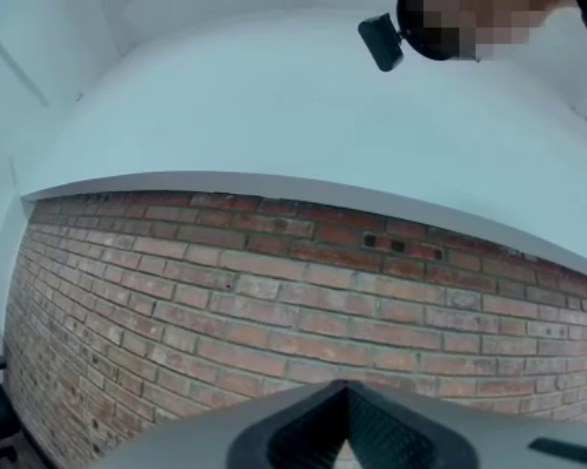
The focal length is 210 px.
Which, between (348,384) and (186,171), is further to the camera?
(186,171)

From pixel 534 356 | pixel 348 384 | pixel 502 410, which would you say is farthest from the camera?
pixel 534 356

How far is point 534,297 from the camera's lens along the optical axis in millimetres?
338

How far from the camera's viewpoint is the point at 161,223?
25.93 inches

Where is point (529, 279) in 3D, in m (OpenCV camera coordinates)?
(0.708, 0.100, 0.364)

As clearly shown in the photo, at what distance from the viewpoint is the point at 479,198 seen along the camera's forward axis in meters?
0.364

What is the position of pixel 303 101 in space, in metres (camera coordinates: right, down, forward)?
(0.011, -0.380, 0.569)

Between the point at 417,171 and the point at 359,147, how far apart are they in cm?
14.3

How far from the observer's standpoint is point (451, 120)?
1.580 ft

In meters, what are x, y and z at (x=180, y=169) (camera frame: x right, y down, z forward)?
(-0.289, -0.169, 0.531)

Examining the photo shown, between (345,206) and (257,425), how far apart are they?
492 millimetres

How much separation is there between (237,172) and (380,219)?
0.372 m

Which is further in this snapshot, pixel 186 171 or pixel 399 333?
pixel 186 171

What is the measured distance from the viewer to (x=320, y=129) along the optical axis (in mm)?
505

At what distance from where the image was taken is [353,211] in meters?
0.552

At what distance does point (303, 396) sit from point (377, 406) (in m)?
0.035

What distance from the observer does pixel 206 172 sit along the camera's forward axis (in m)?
0.515

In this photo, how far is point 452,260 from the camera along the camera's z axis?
1.458 feet

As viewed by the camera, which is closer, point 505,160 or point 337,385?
point 337,385

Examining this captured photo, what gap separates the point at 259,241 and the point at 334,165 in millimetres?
268

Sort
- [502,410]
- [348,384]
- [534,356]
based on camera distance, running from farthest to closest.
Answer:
[534,356]
[502,410]
[348,384]

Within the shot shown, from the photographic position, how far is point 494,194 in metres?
0.362

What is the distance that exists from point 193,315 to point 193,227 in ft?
0.829
